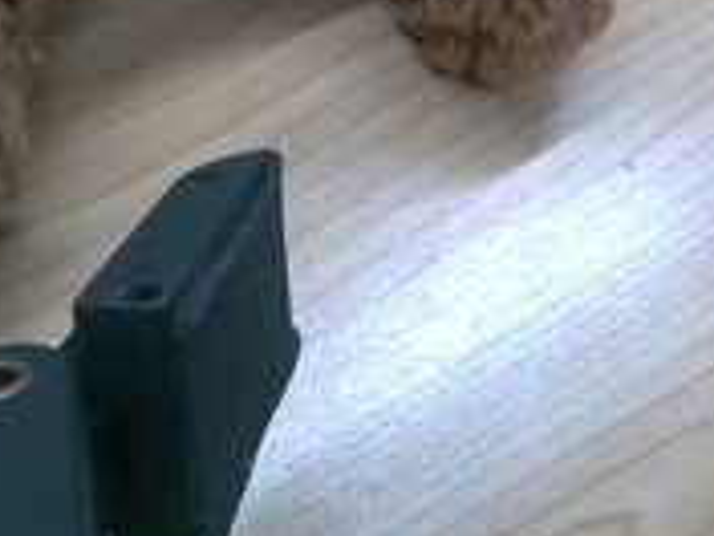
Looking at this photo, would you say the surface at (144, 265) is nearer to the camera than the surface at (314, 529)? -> Yes.
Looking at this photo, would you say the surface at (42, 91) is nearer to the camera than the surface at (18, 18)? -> No.
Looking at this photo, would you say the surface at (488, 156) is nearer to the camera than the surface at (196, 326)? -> No.
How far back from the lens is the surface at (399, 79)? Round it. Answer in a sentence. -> It's roughly 18 cm from the lens.
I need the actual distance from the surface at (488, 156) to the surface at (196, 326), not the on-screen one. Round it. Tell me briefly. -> Around 11 cm, point to point.
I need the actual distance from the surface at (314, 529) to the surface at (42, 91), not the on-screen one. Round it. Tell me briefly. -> About 10 cm apart.
